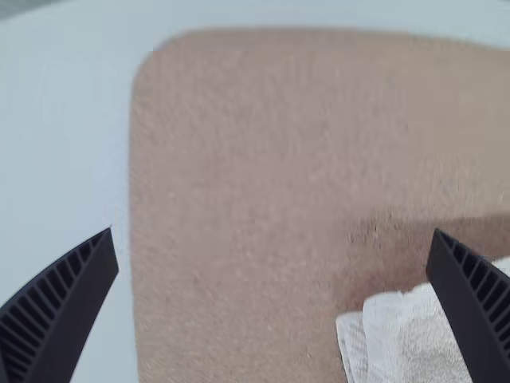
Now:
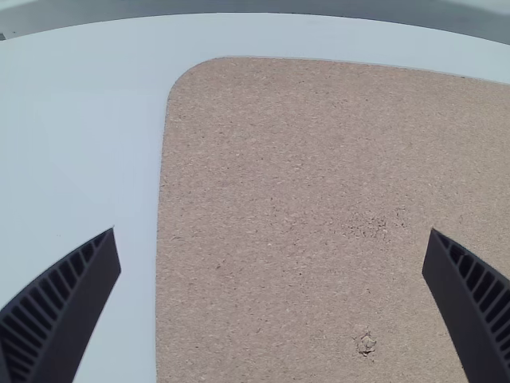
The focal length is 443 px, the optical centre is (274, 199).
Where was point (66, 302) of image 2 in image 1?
on the gripper
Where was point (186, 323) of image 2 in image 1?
[163, 341]
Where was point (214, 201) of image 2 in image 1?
[185, 207]
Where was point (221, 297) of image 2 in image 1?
[199, 313]
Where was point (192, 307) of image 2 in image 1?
[169, 324]
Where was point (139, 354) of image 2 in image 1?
[120, 372]
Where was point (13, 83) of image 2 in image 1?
out of view
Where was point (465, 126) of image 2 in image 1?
[471, 105]
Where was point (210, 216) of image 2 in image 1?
[182, 224]
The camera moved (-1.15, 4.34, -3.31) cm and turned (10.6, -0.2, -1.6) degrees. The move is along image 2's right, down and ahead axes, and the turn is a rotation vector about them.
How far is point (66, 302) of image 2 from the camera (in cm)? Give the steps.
In image 1: it moves with the camera, so can't triangulate
Depth by eye ≈ 9.4 cm
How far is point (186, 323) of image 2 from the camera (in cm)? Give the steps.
In image 1: (163, 341)
Lens distortion: too large to triangulate
Depth by eye ≈ 23.4 cm
